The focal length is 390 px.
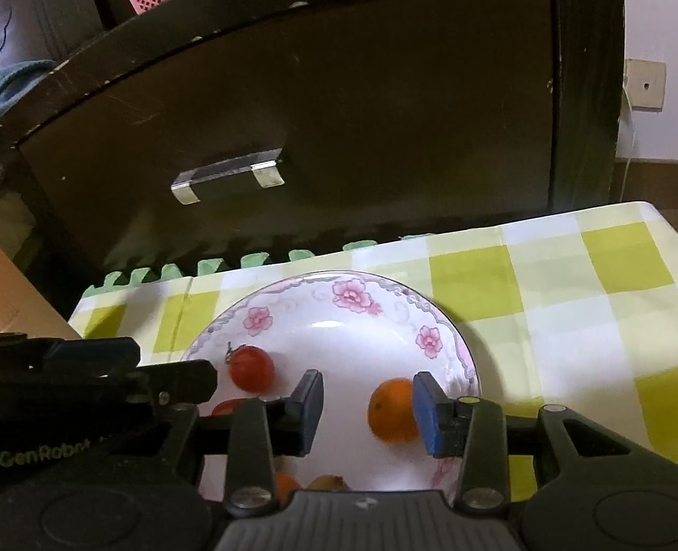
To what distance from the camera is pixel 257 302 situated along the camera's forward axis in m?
0.25

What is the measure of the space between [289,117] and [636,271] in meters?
0.25

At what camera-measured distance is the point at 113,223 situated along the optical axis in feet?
1.10

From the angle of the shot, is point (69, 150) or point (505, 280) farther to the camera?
point (69, 150)

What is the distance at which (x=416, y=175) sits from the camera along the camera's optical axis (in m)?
0.26

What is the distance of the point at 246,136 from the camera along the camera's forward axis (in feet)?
0.84

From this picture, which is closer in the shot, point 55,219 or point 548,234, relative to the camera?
point 548,234

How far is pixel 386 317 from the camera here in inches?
9.09

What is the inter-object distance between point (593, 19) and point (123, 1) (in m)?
0.57

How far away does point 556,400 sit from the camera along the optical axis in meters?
0.18

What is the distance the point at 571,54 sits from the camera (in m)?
0.17

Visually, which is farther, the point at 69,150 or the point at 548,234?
the point at 69,150

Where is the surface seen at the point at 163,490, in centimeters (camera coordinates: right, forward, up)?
(-3.0, 5.4, -3.5)

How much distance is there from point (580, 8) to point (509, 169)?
0.12m

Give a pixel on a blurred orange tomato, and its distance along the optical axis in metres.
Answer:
[394,410], 0.178 metres

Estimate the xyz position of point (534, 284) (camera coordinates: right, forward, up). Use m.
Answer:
(0.124, 0.230, -0.005)

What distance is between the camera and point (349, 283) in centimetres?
24.3

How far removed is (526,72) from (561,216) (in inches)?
4.39
